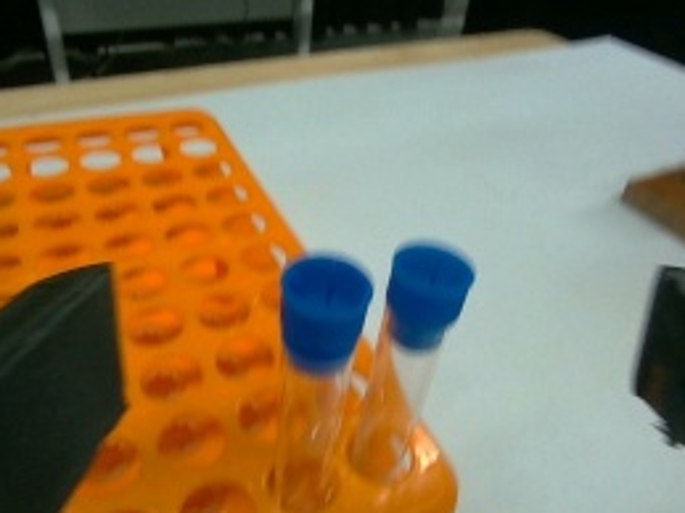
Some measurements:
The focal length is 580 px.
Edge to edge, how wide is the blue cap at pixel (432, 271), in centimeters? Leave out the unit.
1.4

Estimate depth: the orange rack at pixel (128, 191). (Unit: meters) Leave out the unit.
0.243

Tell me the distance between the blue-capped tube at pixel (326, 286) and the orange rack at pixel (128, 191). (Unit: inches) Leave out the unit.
6.5

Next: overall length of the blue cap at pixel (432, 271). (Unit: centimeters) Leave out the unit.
2.2

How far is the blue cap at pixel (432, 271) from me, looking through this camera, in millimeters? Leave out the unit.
117

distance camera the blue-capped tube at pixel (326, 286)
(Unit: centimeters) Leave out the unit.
10.4

